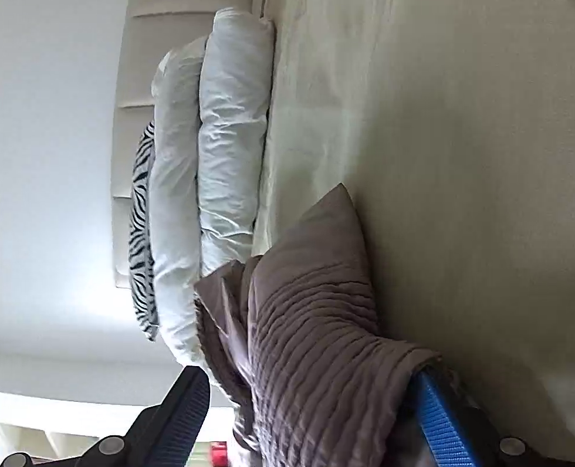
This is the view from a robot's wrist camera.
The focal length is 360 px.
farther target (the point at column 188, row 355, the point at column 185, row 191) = point at column 188, row 355
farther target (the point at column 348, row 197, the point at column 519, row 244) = point at column 348, row 197
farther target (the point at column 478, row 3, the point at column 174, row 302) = point at column 174, row 302
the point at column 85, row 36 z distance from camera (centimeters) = 138.7
